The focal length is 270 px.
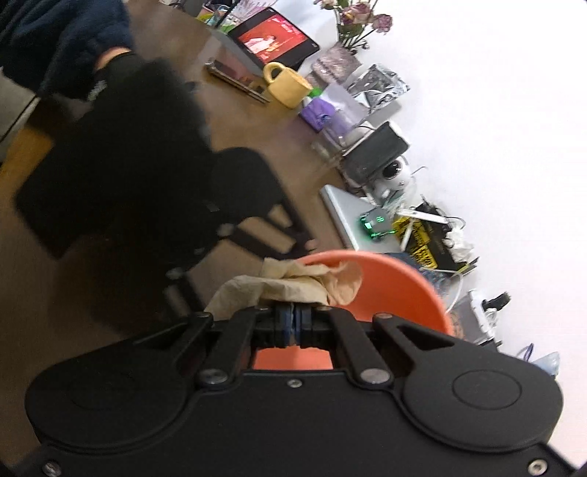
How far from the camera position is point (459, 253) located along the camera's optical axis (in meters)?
0.57

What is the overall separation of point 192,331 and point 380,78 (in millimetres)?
965

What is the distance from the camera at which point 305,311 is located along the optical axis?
0.11 m

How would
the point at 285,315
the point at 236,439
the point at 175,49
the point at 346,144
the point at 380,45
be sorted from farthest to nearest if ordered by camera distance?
1. the point at 380,45
2. the point at 346,144
3. the point at 175,49
4. the point at 285,315
5. the point at 236,439

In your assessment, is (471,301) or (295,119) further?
(295,119)

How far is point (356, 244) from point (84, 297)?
0.39m

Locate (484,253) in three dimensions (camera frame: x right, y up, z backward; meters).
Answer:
(0.477, -0.038, -0.571)

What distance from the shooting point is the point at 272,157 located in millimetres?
453

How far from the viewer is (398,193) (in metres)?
0.70

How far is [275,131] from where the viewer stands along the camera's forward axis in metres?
0.54

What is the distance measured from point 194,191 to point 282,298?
0.220 ft

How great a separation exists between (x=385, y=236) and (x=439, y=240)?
0.15 metres

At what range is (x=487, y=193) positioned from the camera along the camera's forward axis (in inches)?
22.93

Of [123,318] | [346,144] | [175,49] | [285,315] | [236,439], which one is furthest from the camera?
[346,144]

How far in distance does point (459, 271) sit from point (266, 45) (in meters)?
0.93

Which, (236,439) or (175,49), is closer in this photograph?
(236,439)

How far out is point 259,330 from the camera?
98 millimetres

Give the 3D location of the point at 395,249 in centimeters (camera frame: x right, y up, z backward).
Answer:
(22.5, -2.5, -58.5)

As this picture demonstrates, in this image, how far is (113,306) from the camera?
15.2 centimetres

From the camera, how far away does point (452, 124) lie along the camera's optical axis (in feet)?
2.18

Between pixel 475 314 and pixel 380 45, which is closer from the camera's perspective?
pixel 475 314

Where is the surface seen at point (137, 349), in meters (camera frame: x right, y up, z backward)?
(-0.044, -0.031, -0.062)

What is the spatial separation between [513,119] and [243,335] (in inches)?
33.41
